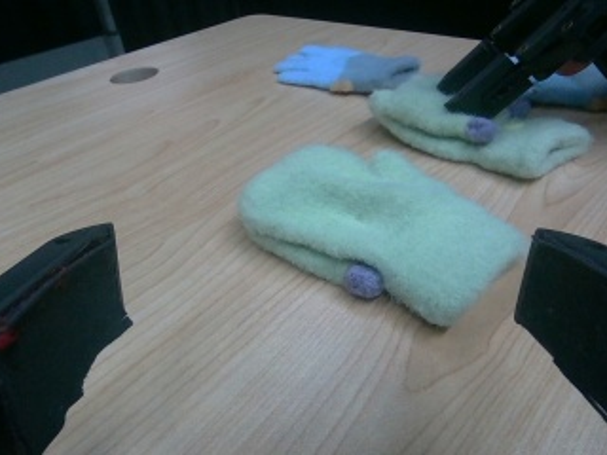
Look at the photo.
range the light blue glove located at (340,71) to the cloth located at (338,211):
21 cm
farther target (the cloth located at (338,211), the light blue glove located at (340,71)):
the light blue glove
